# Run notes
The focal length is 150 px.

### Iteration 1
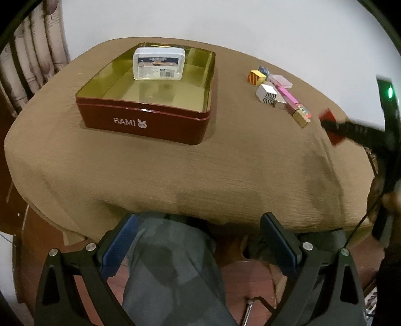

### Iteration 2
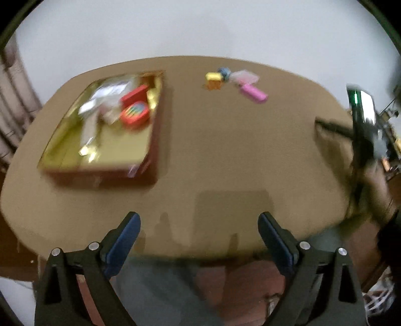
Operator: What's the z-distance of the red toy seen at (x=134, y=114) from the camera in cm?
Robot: 23.0
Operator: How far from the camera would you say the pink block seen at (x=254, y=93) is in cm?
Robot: 31.9
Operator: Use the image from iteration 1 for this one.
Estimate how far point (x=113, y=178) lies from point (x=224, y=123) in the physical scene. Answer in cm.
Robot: 19.4
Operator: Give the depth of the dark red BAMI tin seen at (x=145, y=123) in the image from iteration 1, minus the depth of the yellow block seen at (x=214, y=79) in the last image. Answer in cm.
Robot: -11.9
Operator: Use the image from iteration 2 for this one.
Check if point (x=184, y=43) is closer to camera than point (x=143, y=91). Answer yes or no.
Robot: No
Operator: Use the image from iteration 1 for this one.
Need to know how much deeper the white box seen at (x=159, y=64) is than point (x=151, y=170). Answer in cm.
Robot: 5.3
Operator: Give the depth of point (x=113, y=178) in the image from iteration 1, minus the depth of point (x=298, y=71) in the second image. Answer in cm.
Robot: -30.7
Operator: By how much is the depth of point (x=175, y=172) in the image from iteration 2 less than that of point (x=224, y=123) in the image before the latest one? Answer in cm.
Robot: 4.2
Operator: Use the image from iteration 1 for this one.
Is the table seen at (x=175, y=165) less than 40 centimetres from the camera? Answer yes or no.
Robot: Yes
